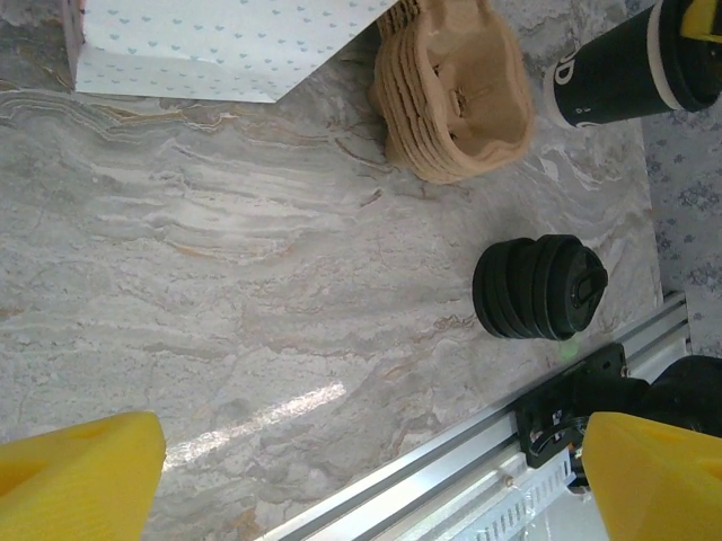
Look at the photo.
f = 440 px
| the takeout coffee seen at [604, 79] depth value | 0.34 metres. |
| the point at [253, 435] depth estimate | 0.27 metres. |
| nearer item, the point at [661, 330] vs the point at [505, 333] | The point at [505, 333]. |
| farther target (the point at [625, 103], the point at [495, 210]) | The point at [495, 210]. |
| camera-to-point at [637, 278] distance | 0.57 metres. |
| the point at [193, 27] z distance from camera | 0.18 metres. |
